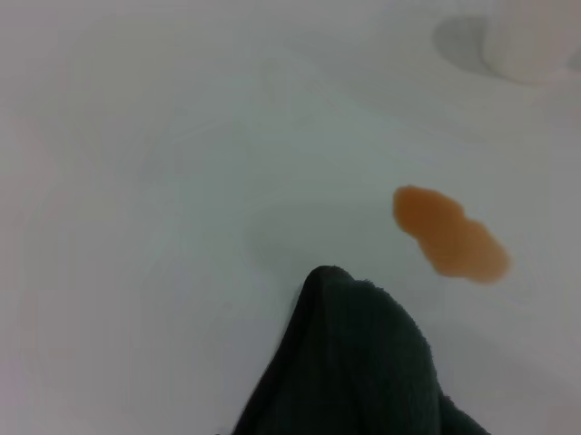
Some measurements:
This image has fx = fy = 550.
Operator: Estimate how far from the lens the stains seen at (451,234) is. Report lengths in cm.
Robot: 26.8 centimetres
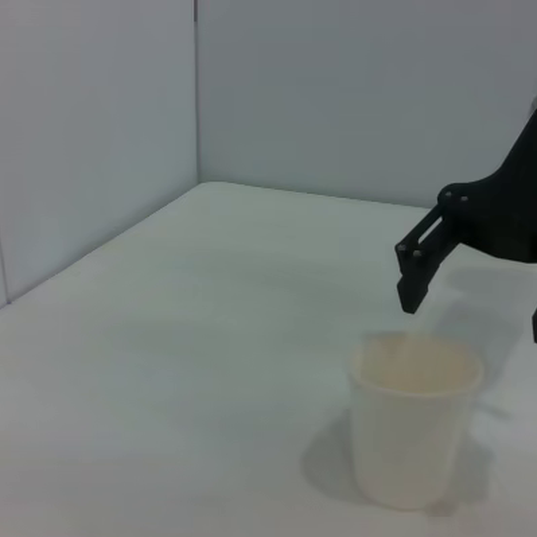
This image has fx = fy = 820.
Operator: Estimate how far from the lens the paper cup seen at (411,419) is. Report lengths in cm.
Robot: 42.4 centimetres
